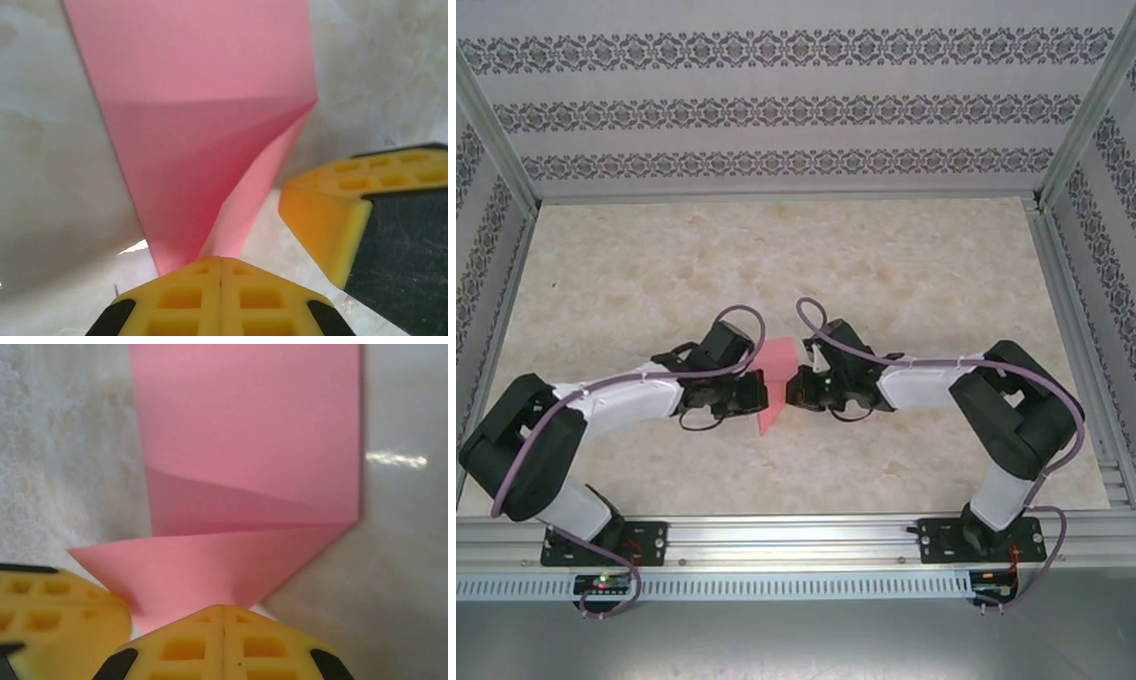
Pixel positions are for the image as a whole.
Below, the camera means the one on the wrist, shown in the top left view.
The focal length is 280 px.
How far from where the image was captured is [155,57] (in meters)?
0.095

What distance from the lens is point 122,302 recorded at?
0.205ft

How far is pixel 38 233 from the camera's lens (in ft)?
0.293

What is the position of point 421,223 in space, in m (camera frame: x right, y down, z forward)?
(0.056, 0.015, 0.075)

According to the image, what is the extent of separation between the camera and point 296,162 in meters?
0.139

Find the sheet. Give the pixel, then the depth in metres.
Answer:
(203, 133), 0.111 metres

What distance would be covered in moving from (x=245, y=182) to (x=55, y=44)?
0.087 meters

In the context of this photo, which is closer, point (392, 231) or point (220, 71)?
point (392, 231)

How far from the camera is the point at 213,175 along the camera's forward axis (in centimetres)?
11.7

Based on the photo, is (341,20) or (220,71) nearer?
(220,71)

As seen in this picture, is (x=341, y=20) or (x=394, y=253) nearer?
(x=394, y=253)

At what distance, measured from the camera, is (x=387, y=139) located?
6.88 inches

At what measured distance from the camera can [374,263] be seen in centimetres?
8.5

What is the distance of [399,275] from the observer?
0.083 m

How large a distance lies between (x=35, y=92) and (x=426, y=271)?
0.126 m

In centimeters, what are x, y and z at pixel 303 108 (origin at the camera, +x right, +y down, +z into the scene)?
(4.1, -3.0, 13.4)

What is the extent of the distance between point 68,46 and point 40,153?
0.034 m
